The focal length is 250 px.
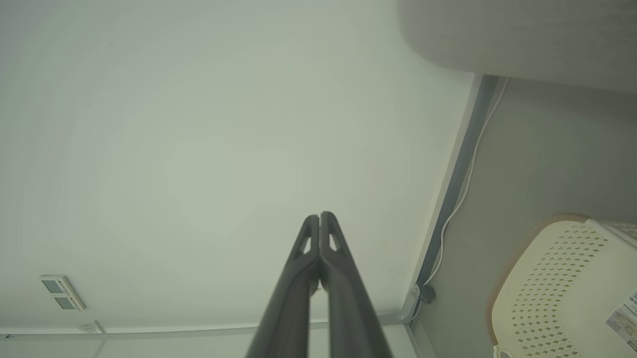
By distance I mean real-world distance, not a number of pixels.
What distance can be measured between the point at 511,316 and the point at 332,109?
578 millimetres

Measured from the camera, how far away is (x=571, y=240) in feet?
1.130

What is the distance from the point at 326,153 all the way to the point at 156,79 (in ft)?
1.426

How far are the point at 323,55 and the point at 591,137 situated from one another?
53.7 cm

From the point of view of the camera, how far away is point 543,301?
42.3 cm

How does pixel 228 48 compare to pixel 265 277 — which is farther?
pixel 265 277

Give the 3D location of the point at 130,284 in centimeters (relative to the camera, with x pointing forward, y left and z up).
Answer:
(80.7, 63.2, -29.1)

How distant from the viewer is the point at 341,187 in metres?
0.721

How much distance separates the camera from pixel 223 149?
2.083ft

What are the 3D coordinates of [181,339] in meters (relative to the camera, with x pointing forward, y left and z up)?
(0.932, 0.530, -0.547)

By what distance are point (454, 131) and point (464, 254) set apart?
0.370 metres

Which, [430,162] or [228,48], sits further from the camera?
[430,162]

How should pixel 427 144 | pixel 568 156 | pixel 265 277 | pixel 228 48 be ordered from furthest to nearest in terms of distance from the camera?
pixel 265 277, pixel 427 144, pixel 228 48, pixel 568 156

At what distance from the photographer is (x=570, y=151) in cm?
43.6

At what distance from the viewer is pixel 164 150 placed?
2.036 feet

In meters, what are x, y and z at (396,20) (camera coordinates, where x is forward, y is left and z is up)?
(0.547, -0.177, 0.405)

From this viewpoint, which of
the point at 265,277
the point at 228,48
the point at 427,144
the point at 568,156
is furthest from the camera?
the point at 265,277

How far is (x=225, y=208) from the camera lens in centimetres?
71.3

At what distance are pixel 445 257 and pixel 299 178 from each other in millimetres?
570

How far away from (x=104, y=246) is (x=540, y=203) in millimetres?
1152

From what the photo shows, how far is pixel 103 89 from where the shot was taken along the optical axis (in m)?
0.542

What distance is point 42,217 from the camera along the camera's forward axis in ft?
2.197

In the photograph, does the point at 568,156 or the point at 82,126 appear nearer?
the point at 568,156
